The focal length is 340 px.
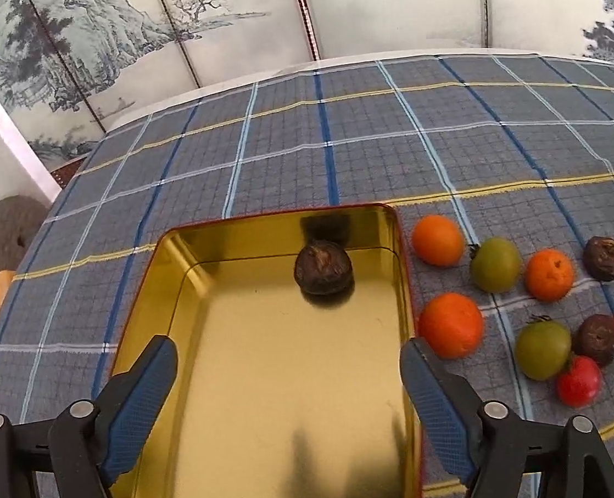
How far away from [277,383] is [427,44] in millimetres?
918

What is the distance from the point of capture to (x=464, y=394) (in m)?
0.077

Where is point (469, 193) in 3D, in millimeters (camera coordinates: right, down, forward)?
(142, -48, 267)

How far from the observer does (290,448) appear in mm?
174

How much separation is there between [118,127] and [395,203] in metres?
0.554

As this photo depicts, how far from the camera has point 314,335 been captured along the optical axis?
0.219 metres

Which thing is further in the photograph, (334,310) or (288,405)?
(334,310)

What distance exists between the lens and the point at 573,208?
23.2 centimetres

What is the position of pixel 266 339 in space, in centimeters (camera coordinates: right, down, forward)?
(-2.8, 6.2, 22.5)

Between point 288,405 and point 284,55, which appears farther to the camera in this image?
point 284,55

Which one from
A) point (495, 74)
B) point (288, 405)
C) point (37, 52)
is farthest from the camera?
point (37, 52)

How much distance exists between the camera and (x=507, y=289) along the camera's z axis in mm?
194

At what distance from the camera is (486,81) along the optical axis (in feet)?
1.286

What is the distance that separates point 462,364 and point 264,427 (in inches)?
4.96

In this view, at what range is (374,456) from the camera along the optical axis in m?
0.162

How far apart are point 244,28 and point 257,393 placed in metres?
0.964

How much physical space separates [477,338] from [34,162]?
6.151ft

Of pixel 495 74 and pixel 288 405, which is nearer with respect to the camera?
pixel 288 405

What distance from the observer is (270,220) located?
0.758ft

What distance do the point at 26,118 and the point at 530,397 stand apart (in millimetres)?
1816

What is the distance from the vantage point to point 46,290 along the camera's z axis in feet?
1.005

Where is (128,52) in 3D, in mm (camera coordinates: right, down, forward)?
(-621, -704, 929)

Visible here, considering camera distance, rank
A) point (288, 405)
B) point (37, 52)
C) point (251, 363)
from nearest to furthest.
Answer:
point (288, 405) < point (251, 363) < point (37, 52)
